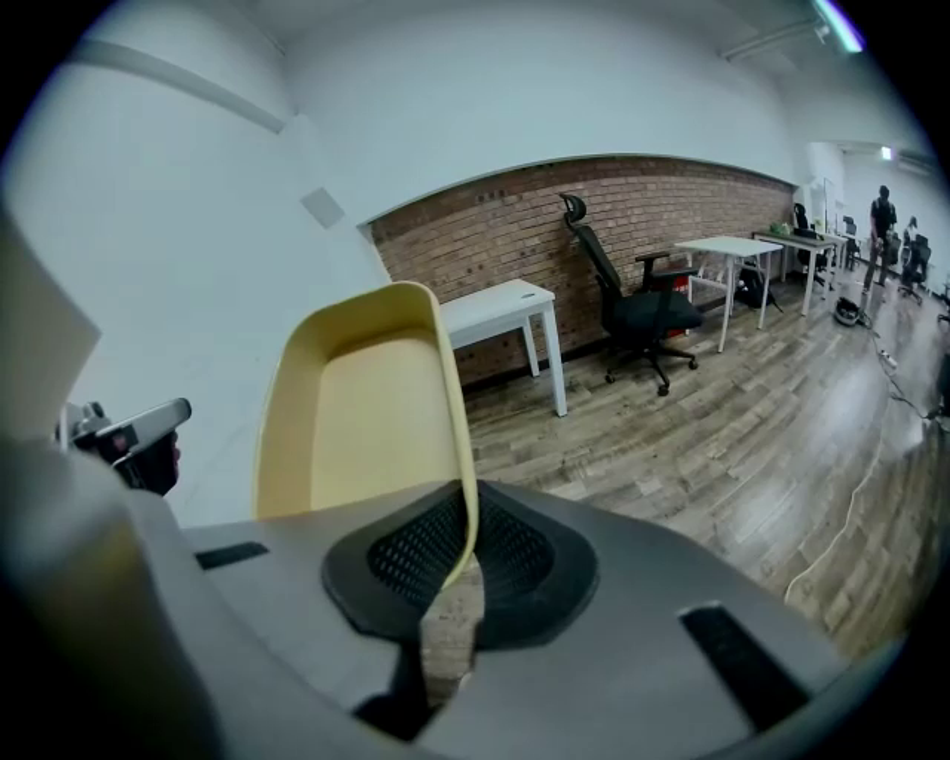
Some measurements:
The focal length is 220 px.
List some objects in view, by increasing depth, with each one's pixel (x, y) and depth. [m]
1. white desk: [506, 306], 0.980 m
2. black office chair: [639, 324], 1.082 m

